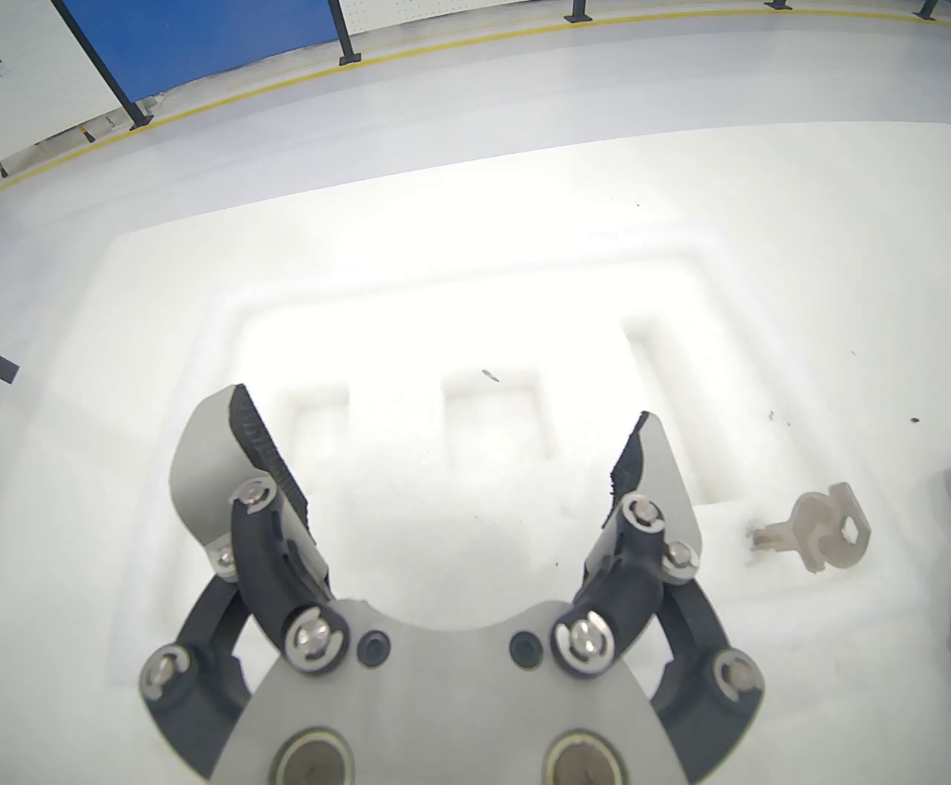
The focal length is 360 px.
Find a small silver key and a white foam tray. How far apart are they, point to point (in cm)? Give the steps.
Small silver key: at (816, 533), depth: about 11.0 cm
White foam tray: at (297, 342), depth: about 19.6 cm
Difference across the image: about 22.2 cm
Depth difference = 19.6 - 11.0 = 8.6 cm
Distance = sqrt(difference across the image^2 + depth difference^2) = sqrt(22.2^2 + 8.6^2) = 23.8 cm
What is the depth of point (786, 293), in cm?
22.1
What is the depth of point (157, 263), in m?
0.304
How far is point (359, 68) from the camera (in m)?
2.018
